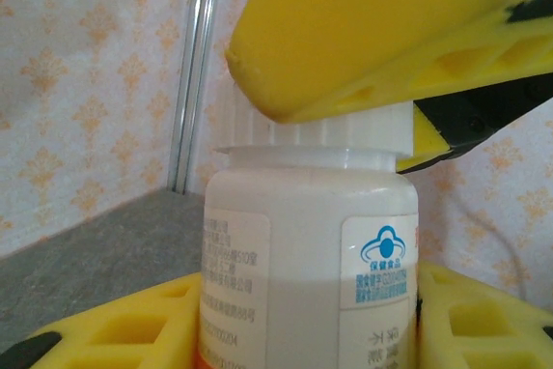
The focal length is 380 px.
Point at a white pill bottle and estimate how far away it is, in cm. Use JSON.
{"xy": [310, 259], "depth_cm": 6.0}
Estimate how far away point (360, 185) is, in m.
0.063
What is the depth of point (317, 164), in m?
0.066
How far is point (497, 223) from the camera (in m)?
0.614
